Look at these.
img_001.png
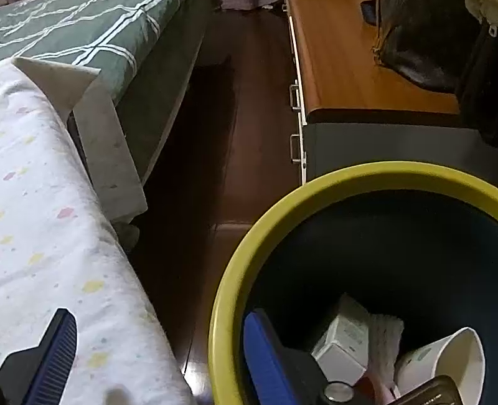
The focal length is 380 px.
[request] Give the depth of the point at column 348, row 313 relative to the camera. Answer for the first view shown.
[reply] around 28.3 centimeters
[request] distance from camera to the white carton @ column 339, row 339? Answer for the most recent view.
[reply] around 22.6 centimeters
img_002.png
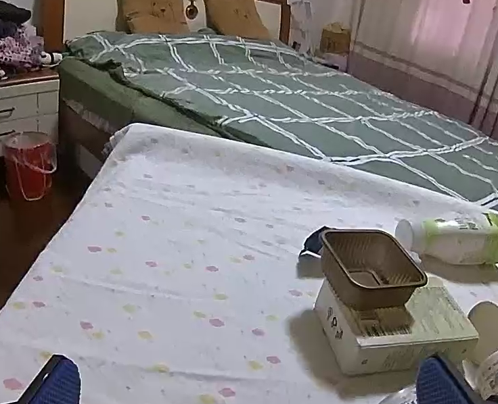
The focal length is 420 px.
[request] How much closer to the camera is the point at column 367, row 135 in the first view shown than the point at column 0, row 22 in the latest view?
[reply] 99.2 centimeters
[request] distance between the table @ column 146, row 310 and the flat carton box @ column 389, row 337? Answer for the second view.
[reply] around 17.2 centimeters
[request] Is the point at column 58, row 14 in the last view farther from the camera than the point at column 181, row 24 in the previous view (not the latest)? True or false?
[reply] true
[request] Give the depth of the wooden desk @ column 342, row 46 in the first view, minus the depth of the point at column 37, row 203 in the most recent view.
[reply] -100.8 centimeters
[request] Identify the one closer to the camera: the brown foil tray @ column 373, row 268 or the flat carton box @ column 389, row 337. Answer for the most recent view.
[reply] the flat carton box
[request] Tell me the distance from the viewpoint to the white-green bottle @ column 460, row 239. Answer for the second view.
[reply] around 40.0 centimeters
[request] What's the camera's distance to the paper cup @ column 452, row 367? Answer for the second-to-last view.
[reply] around 26.0 centimeters
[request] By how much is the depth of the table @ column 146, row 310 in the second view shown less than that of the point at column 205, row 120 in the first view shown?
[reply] 139.6 centimeters
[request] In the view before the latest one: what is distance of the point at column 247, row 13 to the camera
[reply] around 258.0 centimeters
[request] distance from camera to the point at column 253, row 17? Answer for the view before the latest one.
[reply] around 252.7 centimeters
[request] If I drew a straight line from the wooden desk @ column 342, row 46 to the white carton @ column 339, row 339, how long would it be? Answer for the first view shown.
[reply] around 62.6 centimeters
